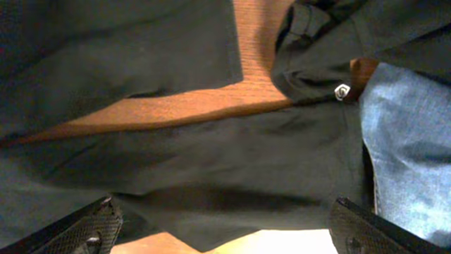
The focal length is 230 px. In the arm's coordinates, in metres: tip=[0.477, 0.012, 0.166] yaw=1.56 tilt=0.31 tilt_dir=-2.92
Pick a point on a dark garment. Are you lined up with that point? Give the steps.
Dark garment: pixel (318, 49)
Spot straight below the gripper: (235, 138)
Offset right in the image ≈ 0.073 m
Offset up in the image ≈ 0.089 m
Image right, in the arm's axes = (cos(yaw), sin(yaw)) = (cos(1.56), sin(1.56)) = (0.011, 1.000)
Image up, in the arm's axes = (-sin(yaw), cos(yaw)) = (-1.000, 0.011)
Move = offset right * image right + offset up * image up = 0.073 * (0.011, 1.000) + 0.089 * (-1.000, 0.011) = (-0.088, 0.074) m
Goal = tip + move = (0.477, 0.012) + (-0.088, 0.074) = (0.389, 0.086) m
Distance to move = sqrt((-0.088)^2 + 0.074^2) = 0.115 m
Lined up (within 0.02 m)? 0.115 >= 0.02, so no
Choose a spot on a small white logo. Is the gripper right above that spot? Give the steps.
Small white logo: pixel (341, 92)
Spot straight below the gripper: (235, 138)
Offset right in the image ≈ 0.110 m
Offset up in the image ≈ 0.053 m
Image right, in the arm's axes = (cos(yaw), sin(yaw)) = (cos(1.56), sin(1.56)) = (0.011, 1.000)
Image up, in the arm's axes = (-sin(yaw), cos(yaw)) = (-1.000, 0.011)
Move = offset right * image right + offset up * image up = 0.110 * (0.011, 1.000) + 0.053 * (-1.000, 0.011) = (-0.052, 0.111) m
Goal = tip + move = (0.477, 0.012) + (-0.052, 0.111) = (0.425, 0.123) m
Distance to move = sqrt((-0.052)^2 + 0.111^2) = 0.123 m
Lined up (within 0.02 m)? 0.123 >= 0.02, so no
